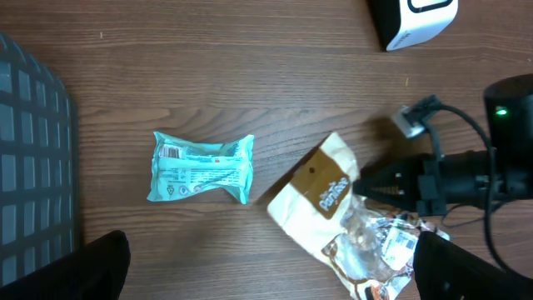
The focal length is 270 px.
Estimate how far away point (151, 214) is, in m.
0.34
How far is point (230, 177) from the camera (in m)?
0.32
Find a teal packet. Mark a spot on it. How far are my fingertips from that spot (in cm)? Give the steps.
Where the fingertips would meet: pixel (265, 246), depth ≈ 9.5 cm
Teal packet: pixel (201, 167), depth ≈ 32.0 cm
Ahead = object depth - fingertip depth = 32.0 - 9.5 = 22.5 cm
Right of the fingertips ≈ -7.8 cm
Down from the fingertips ≈ -1.4 cm
Straight-line distance = √(ahead² + right² + down²) = √(22.5² + (-7.8)² + (-1.4)²) = 23.9 cm
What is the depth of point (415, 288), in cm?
8.6
